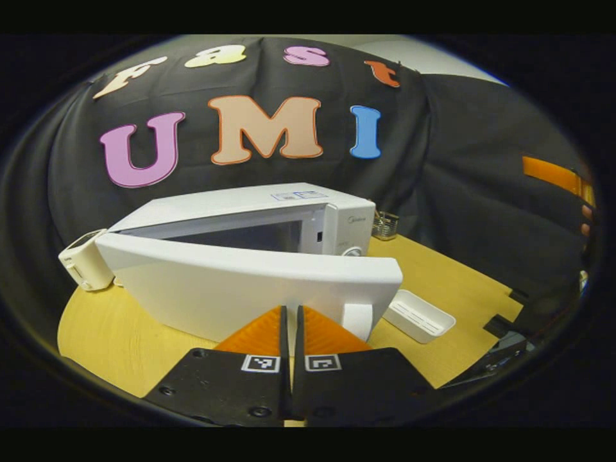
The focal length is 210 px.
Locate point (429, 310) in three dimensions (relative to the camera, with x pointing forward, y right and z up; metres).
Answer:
(0.309, 0.232, -0.166)

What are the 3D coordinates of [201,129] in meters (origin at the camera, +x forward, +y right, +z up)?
(0.459, -0.297, 0.331)

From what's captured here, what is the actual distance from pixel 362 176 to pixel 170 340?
818mm

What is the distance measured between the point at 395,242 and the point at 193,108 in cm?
81.9

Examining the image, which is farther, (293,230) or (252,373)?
(293,230)

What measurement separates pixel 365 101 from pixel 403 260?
2.203 ft

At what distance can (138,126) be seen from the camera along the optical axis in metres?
0.36

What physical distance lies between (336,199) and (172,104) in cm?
56.5

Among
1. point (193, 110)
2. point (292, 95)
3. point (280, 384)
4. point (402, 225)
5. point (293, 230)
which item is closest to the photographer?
point (280, 384)

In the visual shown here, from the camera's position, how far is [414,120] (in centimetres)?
68.8

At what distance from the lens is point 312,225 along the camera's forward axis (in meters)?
0.32

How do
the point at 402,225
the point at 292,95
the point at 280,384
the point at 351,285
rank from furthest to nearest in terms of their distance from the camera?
the point at 402,225, the point at 292,95, the point at 351,285, the point at 280,384

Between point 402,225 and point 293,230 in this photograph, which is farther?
point 402,225

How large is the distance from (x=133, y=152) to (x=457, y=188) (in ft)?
4.17

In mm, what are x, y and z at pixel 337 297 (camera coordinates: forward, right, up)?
(140, 22, -54)

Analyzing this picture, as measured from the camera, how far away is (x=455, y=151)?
28.26 inches

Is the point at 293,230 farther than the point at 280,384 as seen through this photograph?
Yes

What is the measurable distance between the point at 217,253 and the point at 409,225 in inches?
34.87

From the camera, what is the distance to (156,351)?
0.22m

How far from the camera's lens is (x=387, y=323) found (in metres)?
0.31

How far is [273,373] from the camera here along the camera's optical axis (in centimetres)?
6.1

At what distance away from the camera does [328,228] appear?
32.3 centimetres

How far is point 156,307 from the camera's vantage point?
199 millimetres
